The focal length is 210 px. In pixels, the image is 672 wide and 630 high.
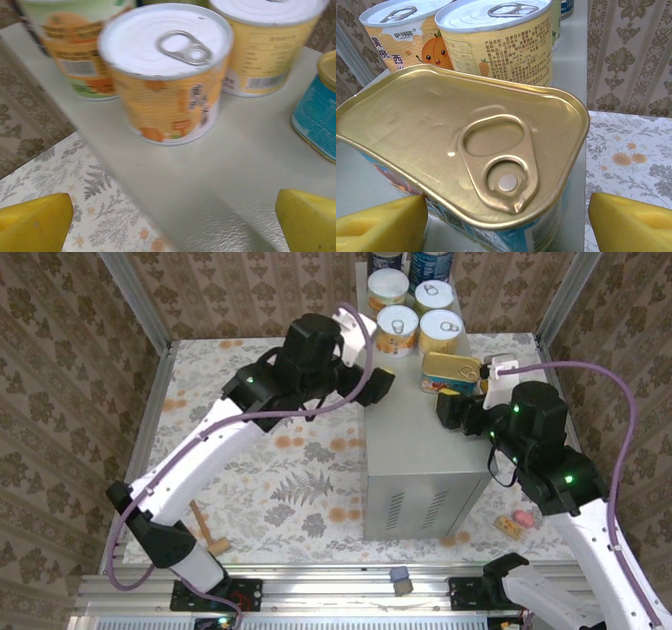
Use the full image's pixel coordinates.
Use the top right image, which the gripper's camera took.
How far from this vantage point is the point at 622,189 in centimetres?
44.9

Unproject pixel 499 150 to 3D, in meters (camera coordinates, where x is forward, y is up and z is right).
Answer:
(0.063, -0.007, -0.002)

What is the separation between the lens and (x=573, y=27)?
0.238m

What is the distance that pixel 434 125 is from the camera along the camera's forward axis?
7.3 cm

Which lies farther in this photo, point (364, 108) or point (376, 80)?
point (376, 80)

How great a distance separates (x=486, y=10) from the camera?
131 millimetres

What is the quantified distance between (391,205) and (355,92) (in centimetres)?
95.5

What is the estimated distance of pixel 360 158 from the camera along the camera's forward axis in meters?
0.135

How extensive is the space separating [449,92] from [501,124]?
0.031m

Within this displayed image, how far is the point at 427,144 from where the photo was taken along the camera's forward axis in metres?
0.067

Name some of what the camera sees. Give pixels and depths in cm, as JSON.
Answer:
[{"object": "tin", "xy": [462, 141], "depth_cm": 6.5}]

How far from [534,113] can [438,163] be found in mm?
36

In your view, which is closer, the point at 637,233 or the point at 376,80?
the point at 637,233

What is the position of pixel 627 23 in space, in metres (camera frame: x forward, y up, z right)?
(0.458, 0.232, 0.275)

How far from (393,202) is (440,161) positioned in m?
0.037

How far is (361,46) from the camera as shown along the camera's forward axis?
2.466 ft

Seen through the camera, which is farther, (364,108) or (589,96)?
(589,96)

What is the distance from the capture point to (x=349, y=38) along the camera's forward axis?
738 mm
